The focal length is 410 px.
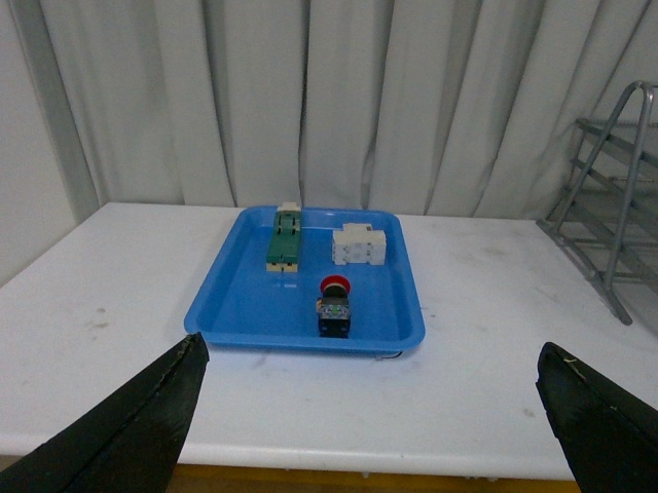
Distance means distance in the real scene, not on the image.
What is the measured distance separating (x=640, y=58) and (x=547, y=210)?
257 millimetres

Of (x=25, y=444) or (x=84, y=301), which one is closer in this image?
(x=25, y=444)

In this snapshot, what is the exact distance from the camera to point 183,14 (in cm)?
56.0

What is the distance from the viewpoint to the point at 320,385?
0.413m

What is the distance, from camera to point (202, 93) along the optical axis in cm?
62.2

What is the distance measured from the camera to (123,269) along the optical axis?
576 millimetres

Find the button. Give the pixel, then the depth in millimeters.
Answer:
(334, 305), 466 millimeters

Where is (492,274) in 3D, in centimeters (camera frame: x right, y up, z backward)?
(23.9, -3.2, -59.5)

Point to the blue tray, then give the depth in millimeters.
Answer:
(258, 298), 526 millimeters

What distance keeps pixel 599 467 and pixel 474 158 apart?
655 millimetres

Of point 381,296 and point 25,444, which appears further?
point 381,296

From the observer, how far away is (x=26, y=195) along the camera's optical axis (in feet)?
1.898

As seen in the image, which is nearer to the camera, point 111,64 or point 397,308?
point 397,308

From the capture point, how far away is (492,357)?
1.490 feet

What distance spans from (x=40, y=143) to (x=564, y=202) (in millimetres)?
808

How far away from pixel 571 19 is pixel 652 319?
16.16 inches

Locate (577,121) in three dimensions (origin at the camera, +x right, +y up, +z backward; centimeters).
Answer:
(38.7, 20.4, -63.4)

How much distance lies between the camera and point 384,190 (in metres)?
0.708

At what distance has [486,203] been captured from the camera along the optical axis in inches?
28.52
